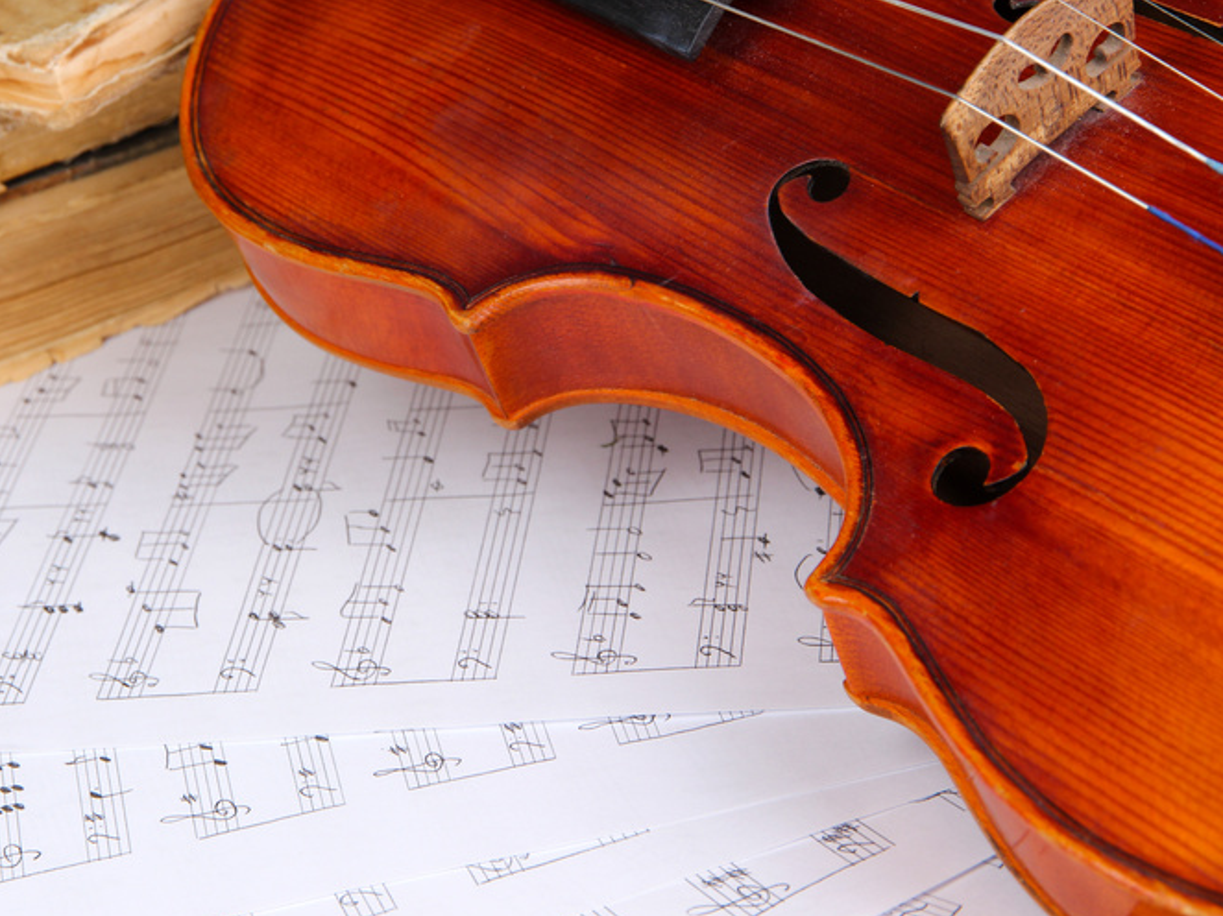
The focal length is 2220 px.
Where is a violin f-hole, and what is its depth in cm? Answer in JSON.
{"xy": [913, 338], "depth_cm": 32.2}
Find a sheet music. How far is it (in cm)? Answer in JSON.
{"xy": [307, 560], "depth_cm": 40.4}
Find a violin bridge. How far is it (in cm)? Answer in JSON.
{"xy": [1039, 87], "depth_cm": 33.0}
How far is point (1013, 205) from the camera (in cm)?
33.0
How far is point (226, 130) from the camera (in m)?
0.389
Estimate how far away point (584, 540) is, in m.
0.398
